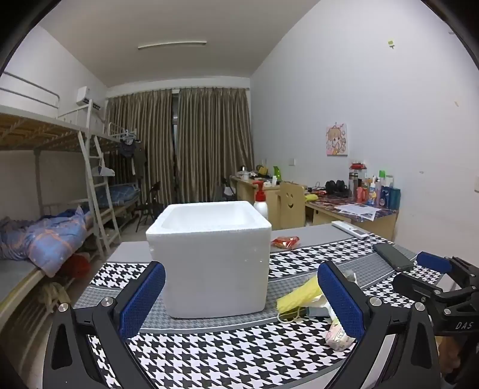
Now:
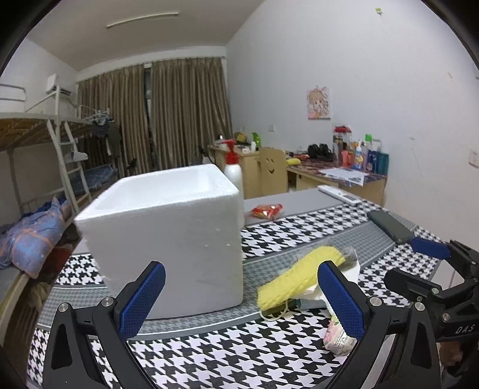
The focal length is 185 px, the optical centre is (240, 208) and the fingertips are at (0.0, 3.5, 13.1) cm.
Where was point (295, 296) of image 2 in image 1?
[304, 304]
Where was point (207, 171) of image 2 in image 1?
[242, 207]
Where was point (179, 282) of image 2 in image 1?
[215, 289]
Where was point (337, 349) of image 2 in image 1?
[335, 345]
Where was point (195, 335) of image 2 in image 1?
[226, 331]
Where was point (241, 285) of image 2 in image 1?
[265, 296]
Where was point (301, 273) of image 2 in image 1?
[310, 287]
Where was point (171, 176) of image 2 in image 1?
[212, 208]
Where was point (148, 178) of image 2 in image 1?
[193, 207]
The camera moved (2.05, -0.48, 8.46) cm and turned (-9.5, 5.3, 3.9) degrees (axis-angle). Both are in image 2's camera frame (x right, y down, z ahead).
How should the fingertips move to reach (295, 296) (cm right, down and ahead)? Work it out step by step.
Match in image 1: (304, 304)
Lens distortion: too large to triangulate
Estimated depth ≈ 19.5 cm
Right of the camera ≈ 6.5 cm
Down from the camera ≈ 10.3 cm
Offset = (right, down, depth) - fingertips = (6.5, 10.3, 19.5) - (0.0, 3.5, 13.1) = (6.5, 6.8, 6.4) cm
Between the fingers? no
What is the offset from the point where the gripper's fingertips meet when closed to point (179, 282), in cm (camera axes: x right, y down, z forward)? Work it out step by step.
Match in image 1: (215, 289)
Lens distortion: too large to triangulate
Estimated depth ≈ 18.6 cm
Right of the camera ≈ -6.8 cm
Down from the camera ≈ 8.1 cm
Offset = (right, down, depth) - fingertips = (-6.8, 8.1, 18.6) - (0.0, 3.5, 13.1) = (-6.8, 4.6, 5.5) cm
Between the fingers? no
